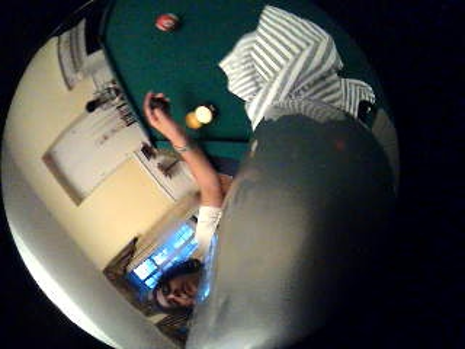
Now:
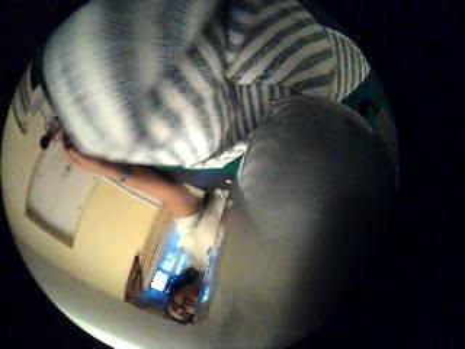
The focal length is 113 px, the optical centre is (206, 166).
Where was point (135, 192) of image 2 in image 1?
[158, 179]
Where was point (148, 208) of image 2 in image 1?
[165, 198]
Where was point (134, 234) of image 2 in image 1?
[143, 217]
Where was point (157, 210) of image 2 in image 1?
[172, 203]
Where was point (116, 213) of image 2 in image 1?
[135, 192]
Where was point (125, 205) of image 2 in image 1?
[145, 188]
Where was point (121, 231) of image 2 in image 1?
[132, 210]
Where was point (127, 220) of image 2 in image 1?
[141, 201]
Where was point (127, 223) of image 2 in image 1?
[140, 204]
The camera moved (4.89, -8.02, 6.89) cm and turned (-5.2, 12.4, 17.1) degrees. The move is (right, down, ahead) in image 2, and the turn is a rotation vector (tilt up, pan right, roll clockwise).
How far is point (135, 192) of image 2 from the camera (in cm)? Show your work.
In image 1: (158, 179)
Lens distortion: too large to triangulate
Depth by eye: about 222.9 cm
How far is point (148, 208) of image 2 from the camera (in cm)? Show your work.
In image 1: (165, 198)
Lens distortion: too large to triangulate
Depth by eye: about 228.3 cm
